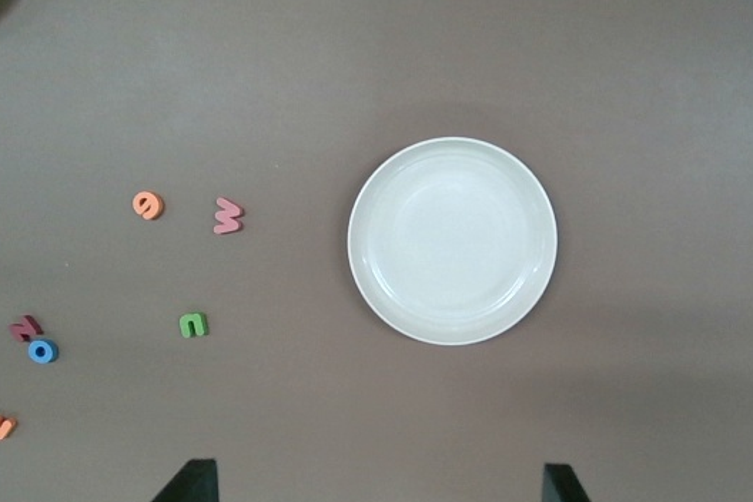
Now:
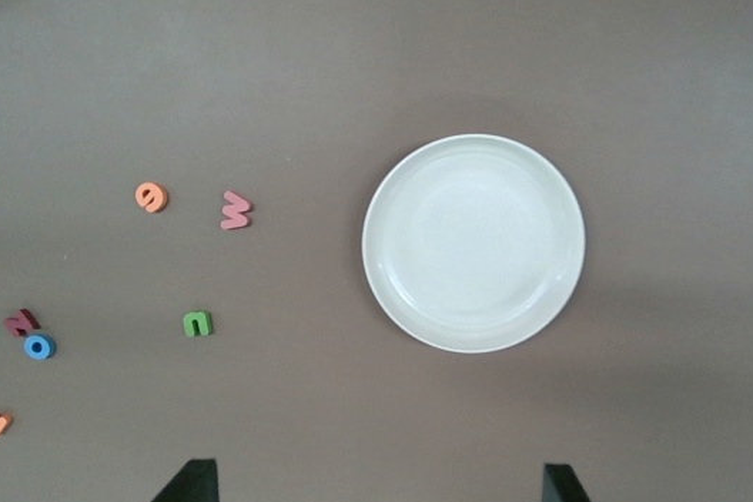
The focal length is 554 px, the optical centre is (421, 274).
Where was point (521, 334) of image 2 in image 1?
[501, 326]
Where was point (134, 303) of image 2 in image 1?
[133, 306]
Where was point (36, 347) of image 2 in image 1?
[39, 351]
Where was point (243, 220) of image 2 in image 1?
[234, 224]
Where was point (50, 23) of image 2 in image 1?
[52, 45]
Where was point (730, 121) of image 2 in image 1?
[692, 120]
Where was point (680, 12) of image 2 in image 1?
[640, 19]
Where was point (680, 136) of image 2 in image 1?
[645, 134]
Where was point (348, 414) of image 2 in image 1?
[339, 409]
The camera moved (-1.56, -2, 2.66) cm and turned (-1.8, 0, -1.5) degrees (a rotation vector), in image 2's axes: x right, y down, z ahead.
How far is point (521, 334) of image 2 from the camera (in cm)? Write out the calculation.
Same point in image 1: (501, 326)
Lens distortion: small
Without the rotation = (501, 326) rotated by (1.8, 0, 1.5) degrees = (500, 311)
Parallax in y = 311 − 334 = -23 px
Pixels from centre = 311 − 274 = 37 px
Depth = (focal length × move down − pixels from centre × move ahead) / parallax = (554 × (-2) − 37 × 2.66) / (-23) = (-1108 − 98.42) / (-23) = -1206.42 / (-23) = 52.5 cm
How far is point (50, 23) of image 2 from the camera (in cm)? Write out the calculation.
Same point in image 1: (52, 45)
Lens distortion: small
Without the rotation = (52, 45) rotated by (1.8, 0, 1.5) degrees = (53, 15)
Parallax in y = 15 − 23 = -8 px, too small to triangulate
Depth by eye ≈ 48.7 cm
